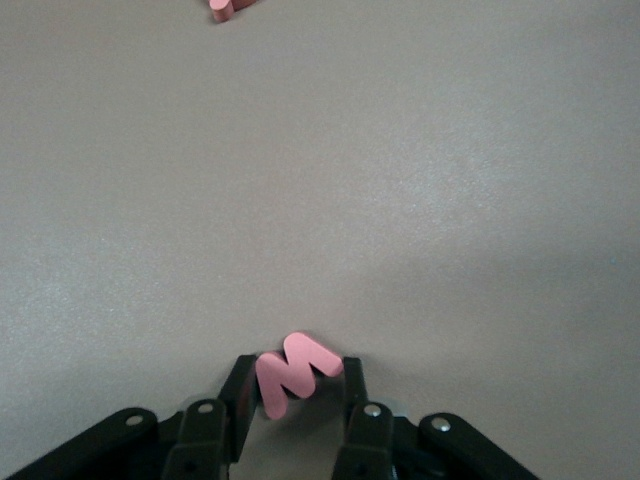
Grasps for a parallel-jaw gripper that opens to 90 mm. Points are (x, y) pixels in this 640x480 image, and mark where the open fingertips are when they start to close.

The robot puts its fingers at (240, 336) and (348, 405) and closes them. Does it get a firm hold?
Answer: Yes

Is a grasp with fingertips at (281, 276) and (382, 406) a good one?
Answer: No

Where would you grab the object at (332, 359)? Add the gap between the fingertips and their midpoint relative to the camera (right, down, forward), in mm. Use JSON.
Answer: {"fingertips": [[260, 321], [324, 419]], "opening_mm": 46, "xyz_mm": [-12, 50, 155]}

